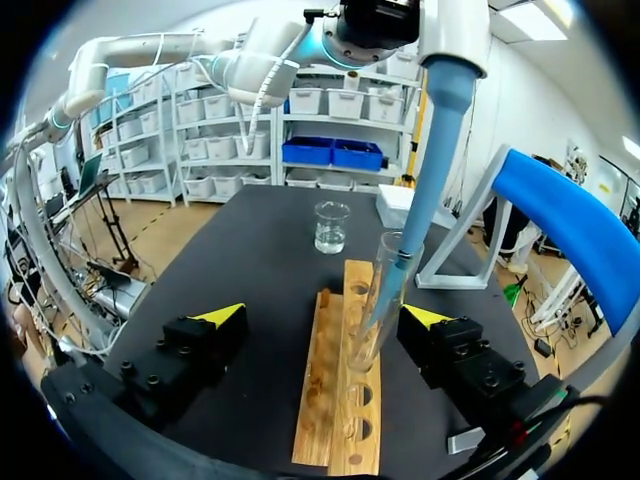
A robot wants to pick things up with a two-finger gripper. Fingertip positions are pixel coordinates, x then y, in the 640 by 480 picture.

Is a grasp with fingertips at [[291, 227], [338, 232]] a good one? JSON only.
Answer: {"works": false, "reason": "finger_hits_object"}

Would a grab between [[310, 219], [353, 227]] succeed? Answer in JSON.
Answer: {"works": true}

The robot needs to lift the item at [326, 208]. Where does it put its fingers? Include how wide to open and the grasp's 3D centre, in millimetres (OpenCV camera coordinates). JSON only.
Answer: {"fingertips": [[309, 221], [353, 225]], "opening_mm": 85, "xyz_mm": [14, -19, 400]}

